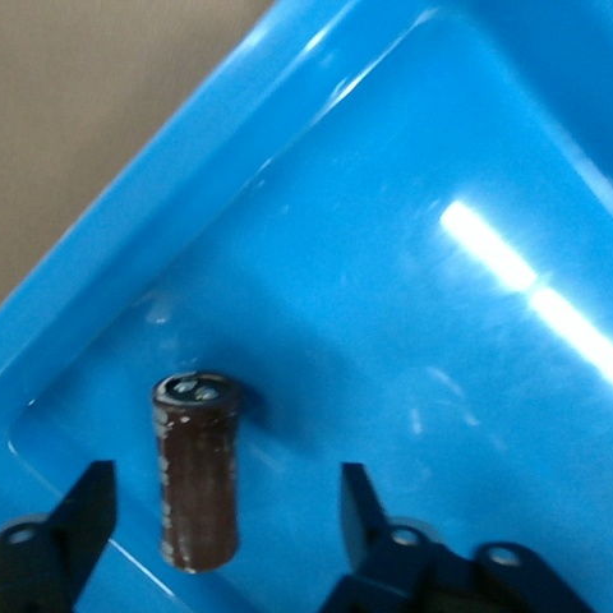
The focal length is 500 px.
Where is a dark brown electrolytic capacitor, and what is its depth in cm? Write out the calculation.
Position in the image: (196, 402)
Opposite edges: (196, 373), (196, 571)
Span in the image = 571 - 373 = 198 px
Physical span ≈ 6.3 cm
Depth = focal length × physical span / span in the image = 500 × 6.3 / 198 = 15.9 cm
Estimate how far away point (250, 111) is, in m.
0.119
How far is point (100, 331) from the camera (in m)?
0.171
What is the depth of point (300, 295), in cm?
16.1
